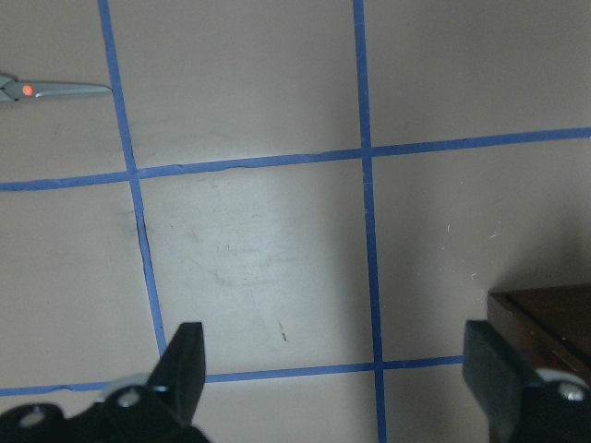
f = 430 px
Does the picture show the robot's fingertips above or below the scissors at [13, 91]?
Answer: below
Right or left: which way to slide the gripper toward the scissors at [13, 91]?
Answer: left
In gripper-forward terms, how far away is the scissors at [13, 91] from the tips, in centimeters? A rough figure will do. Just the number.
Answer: 28
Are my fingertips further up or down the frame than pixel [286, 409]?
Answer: up
